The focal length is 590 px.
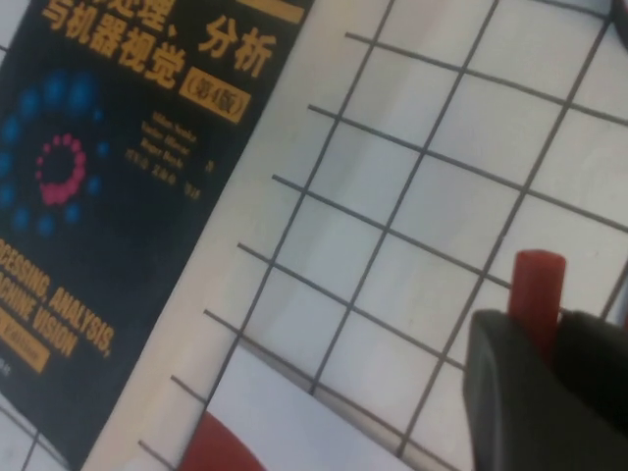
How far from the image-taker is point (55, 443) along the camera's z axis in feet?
1.043

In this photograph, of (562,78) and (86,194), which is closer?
(562,78)

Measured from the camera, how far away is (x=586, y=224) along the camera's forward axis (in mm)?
245

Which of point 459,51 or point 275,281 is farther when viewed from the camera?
point 275,281

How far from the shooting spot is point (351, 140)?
0.973ft

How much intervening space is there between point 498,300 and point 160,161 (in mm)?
177

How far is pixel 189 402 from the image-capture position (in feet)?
1.047

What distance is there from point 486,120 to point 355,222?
76 mm

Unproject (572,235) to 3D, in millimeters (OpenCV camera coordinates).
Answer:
(110, -3, 247)

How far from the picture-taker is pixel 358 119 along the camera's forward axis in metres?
0.297

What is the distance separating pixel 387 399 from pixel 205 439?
102 mm

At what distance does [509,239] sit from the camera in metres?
0.258

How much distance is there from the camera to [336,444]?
278mm

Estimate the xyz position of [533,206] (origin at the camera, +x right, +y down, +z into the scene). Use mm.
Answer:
(97, -15, 255)

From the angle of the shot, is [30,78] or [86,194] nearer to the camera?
[86,194]

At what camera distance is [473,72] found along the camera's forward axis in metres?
0.275

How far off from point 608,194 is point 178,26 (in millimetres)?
220

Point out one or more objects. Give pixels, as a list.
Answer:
- red cap [537, 285]
